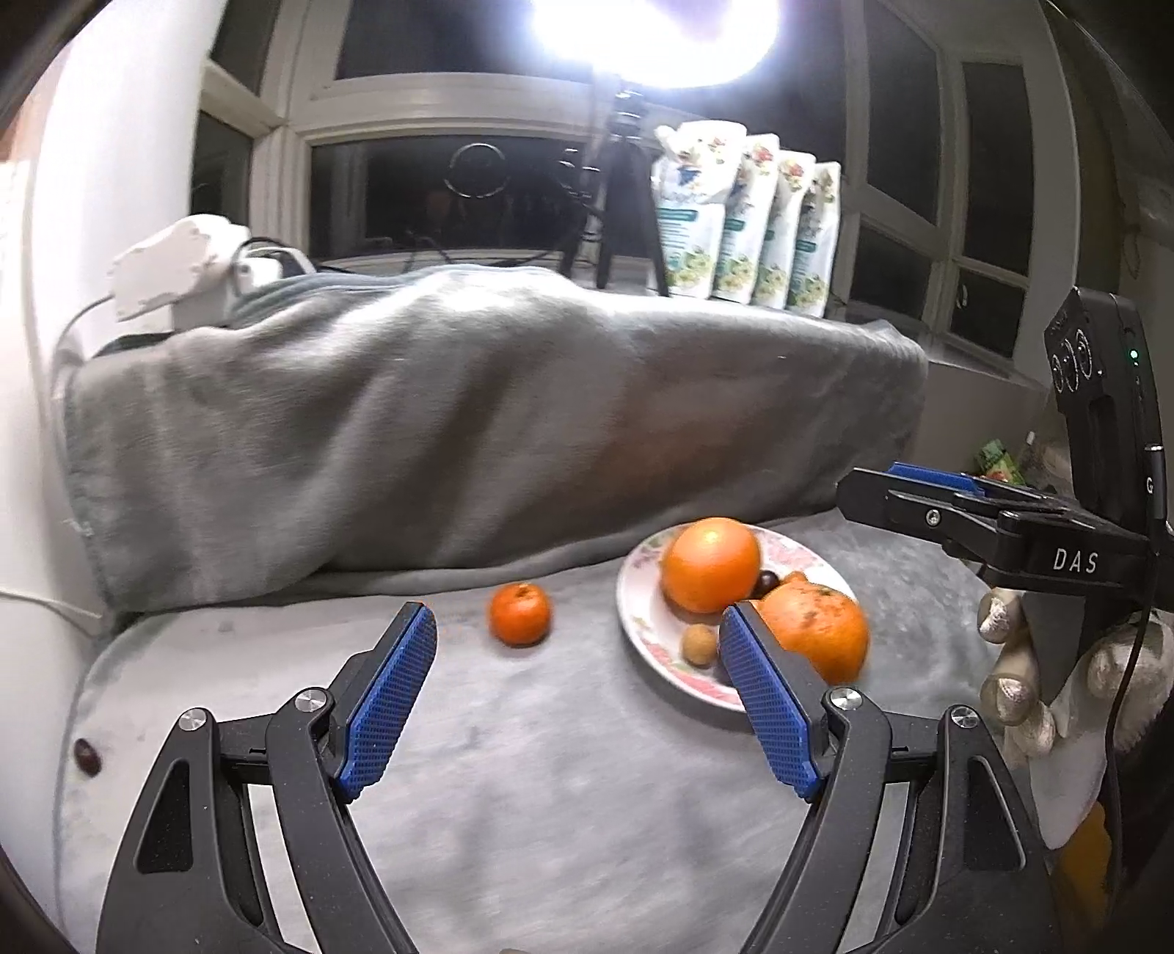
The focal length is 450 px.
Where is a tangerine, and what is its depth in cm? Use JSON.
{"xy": [711, 564], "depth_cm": 27.6}
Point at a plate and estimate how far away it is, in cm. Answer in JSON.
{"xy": [654, 624], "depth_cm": 28.2}
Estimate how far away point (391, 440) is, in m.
0.249
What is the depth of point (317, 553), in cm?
26.6
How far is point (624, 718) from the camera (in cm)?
23.5
